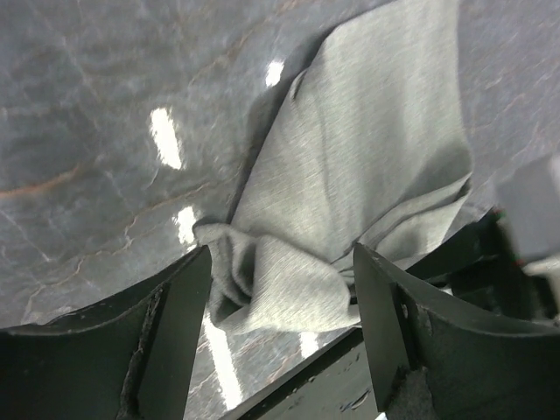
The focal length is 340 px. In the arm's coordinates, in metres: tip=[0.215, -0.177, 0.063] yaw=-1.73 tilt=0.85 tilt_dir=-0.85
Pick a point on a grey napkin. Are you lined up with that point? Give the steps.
Grey napkin: pixel (364, 161)
Spot straight below the gripper: (223, 223)
Gap right in the image ≈ 0.114 m
Gap up in the image ≈ 0.026 m
Image right, in the arm's axes = (cos(yaw), sin(yaw)) = (cos(-1.73), sin(-1.73)) = (-0.159, -0.987)
Image up, in the arm's axes = (-sin(yaw), cos(yaw)) = (0.987, -0.159)
Move = gap right · image right + gap up · image up = 0.114 · (-0.159, -0.987) + 0.026 · (0.987, -0.159) = (0.008, -0.117) m
New position = tip + move = (0.215, -0.177) + (0.008, -0.117) = (0.223, -0.294) m
Distance to move = √(0.008² + (-0.117)²) = 0.117 m
Lined up (within 0.02 m)? 0.117 ≥ 0.02, so no
